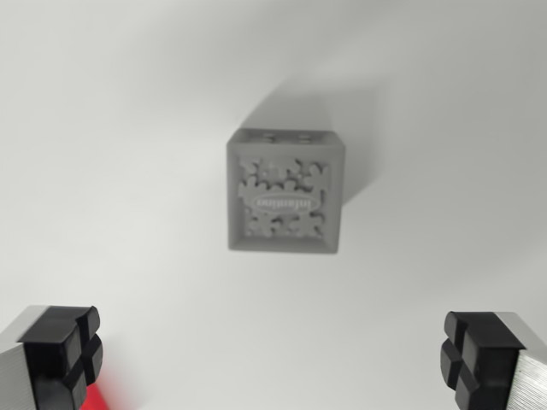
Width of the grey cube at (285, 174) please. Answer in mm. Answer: About 54 mm.
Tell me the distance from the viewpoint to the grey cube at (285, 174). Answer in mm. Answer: About 204 mm.
